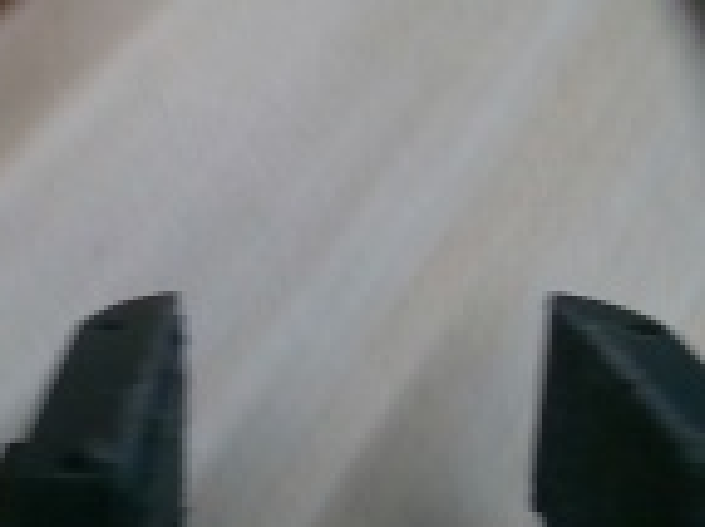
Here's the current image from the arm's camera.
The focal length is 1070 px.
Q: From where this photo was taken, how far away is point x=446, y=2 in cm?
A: 15.9 cm
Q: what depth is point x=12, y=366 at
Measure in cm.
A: 12.4 cm
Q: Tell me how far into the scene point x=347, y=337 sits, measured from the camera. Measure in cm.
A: 13.2 cm
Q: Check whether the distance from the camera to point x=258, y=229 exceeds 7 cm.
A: Yep
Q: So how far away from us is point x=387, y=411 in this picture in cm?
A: 12.7 cm
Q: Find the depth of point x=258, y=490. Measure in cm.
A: 12.1 cm
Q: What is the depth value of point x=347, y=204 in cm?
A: 14.1 cm
